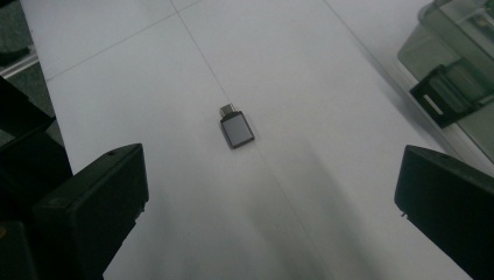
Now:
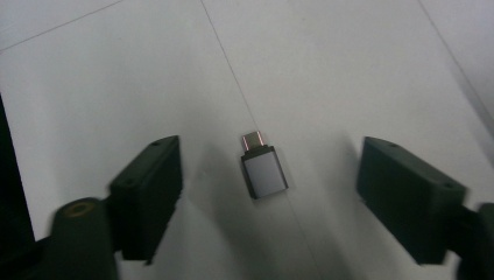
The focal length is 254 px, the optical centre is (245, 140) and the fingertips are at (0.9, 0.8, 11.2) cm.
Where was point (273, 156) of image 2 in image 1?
[241, 117]
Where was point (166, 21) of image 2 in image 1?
[163, 44]
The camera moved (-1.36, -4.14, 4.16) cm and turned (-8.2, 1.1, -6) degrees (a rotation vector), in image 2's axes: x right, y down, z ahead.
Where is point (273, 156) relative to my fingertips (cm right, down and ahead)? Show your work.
In image 1: (241, 117)
Lens distortion: small
Corrected for the turn = (241, 117) rotated by (8.2, -1.1, 6) degrees = (240, 79)
Parallax in y = 79 − 156 = -77 px
Pixels from centre = 79 − 140 = -61 px
Depth = (focal length × move down − pixels from centre × move ahead) / parallax = (254 × (-4.14) − (-61) × 4.16) / (-77) = (-1051.56 − (-253.76)) / (-77) = -797.8 / (-77) = 10.4 cm
Right of the camera = (x − centre x) × depth / focal length = (273 − 245) × 10.4 / 254 = 1.1 cm
Down from the camera = (y − centre y) × depth / focal length = (156 − 140) × 10.4 / 254 = 0.7 cm
From the fingertips = (right, down, depth) − fingertips = (1.1, 0.7, 10.4) − (0.9, 0.8, 11.2) = (0.2, -0.1, -0.8) cm
Between the fingers? yes
